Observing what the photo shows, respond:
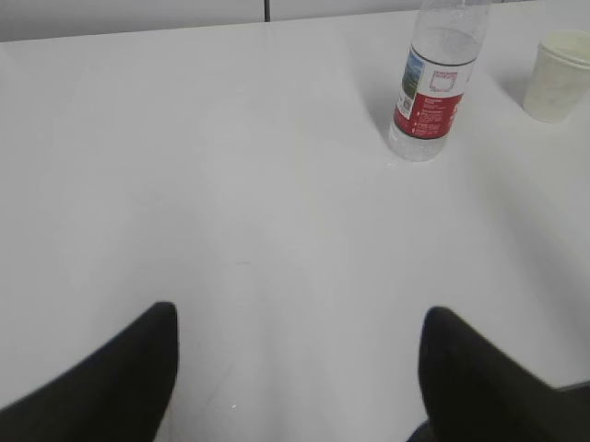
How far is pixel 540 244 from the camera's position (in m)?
0.42

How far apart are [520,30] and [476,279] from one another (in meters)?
0.48

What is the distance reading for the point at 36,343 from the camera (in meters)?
0.35

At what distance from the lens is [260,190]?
0.47 meters

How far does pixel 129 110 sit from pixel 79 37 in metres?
0.21

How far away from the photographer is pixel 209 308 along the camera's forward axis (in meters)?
0.37

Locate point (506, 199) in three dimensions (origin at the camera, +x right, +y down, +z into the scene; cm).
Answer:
(21.2, -0.7, 45.7)

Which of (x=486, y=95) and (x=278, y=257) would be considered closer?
(x=278, y=257)

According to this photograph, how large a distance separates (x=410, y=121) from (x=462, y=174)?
0.261ft

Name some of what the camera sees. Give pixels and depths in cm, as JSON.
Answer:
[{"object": "bottle", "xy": [434, 87], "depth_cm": 44.1}, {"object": "cup", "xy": [558, 75], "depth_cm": 48.9}]

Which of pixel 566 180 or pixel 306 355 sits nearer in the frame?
pixel 306 355

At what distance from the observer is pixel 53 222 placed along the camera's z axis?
433mm

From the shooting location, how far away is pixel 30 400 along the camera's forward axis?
7.5 centimetres

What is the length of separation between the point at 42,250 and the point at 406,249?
328 mm

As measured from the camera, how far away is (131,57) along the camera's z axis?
63.6cm

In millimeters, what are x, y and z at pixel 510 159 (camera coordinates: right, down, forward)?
(235, -51, 498)

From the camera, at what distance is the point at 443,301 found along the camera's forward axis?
0.38m
